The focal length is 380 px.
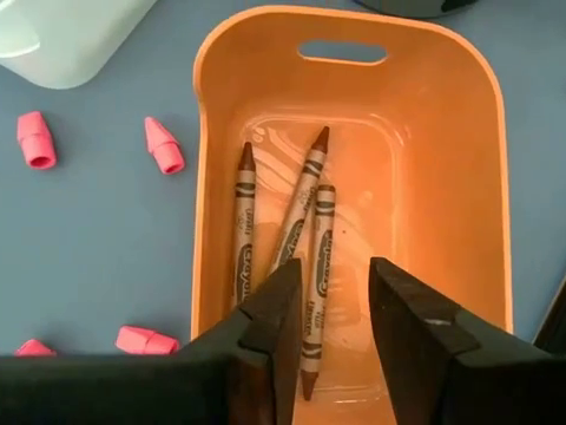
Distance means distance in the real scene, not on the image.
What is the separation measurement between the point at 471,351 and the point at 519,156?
17.1 centimetres

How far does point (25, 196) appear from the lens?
0.164 m

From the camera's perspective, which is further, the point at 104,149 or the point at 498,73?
the point at 498,73

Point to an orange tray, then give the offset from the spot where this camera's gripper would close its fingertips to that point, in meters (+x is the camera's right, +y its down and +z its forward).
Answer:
(481, 188), offset (0.054, -0.026, 0.024)

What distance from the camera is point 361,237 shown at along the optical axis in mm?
173

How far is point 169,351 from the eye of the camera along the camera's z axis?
6.15 inches

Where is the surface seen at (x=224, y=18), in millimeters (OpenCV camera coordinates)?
(-27, -90, 179)

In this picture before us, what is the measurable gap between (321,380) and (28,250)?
0.134 meters

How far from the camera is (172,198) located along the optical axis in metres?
0.171

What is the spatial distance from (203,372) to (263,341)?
27 millimetres

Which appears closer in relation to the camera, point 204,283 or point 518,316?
point 204,283

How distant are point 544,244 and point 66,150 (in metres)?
0.230

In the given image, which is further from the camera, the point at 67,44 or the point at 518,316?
the point at 518,316

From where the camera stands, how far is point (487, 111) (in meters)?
0.130

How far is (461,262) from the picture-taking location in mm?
141

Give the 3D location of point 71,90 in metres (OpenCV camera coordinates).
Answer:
(-0.091, -0.053, 0.170)

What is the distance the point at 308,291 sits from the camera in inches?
6.58

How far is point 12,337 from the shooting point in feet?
0.521
